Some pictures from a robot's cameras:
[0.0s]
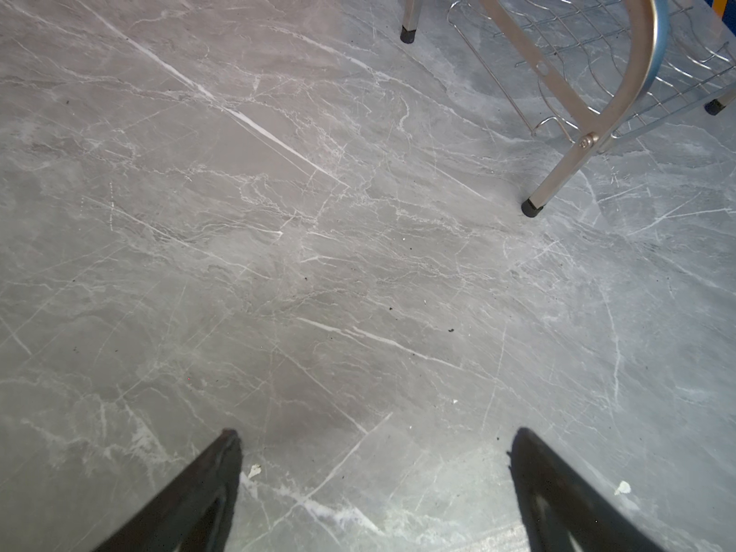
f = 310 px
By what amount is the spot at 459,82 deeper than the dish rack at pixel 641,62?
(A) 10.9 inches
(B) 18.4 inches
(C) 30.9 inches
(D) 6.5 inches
(D)
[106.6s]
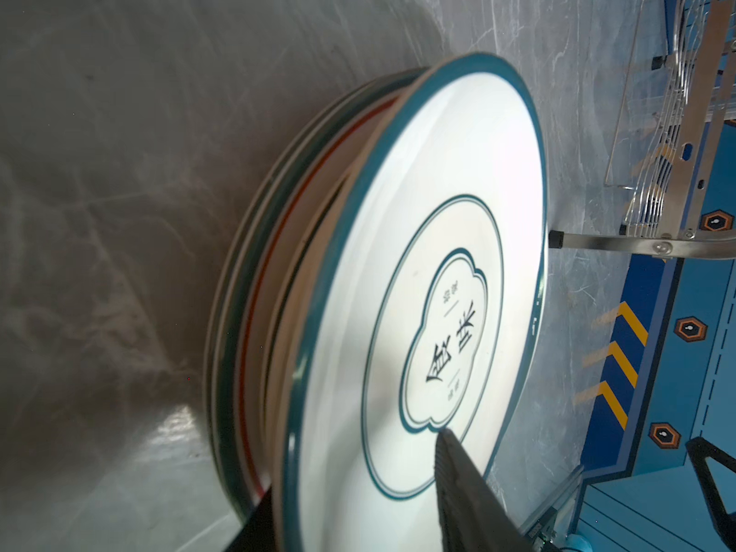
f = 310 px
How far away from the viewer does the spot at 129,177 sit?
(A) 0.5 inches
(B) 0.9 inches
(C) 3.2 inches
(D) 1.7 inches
(C)
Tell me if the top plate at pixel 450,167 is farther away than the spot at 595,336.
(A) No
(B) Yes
(A)
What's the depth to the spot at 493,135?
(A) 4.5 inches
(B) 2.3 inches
(A)
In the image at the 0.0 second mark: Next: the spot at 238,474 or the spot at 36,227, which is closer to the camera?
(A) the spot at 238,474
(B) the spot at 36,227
(A)
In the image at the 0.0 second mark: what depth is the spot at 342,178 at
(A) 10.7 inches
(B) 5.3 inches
(A)
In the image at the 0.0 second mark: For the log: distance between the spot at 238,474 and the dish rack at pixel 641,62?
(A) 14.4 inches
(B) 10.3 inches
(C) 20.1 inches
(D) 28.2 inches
(B)
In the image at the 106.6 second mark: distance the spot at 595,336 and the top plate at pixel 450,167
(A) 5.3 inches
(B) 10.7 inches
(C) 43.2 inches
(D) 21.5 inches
(D)
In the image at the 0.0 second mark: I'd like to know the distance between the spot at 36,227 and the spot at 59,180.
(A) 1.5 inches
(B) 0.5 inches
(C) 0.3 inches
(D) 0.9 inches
(A)
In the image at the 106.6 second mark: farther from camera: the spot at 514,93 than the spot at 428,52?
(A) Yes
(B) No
(B)
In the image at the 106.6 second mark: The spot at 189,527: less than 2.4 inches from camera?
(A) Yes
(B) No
(B)
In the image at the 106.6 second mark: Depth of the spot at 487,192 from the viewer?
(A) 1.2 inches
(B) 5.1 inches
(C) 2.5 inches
(B)
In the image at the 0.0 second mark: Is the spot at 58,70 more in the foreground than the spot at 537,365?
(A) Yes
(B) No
(B)
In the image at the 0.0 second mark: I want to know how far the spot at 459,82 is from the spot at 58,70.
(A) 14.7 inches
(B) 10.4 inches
(A)
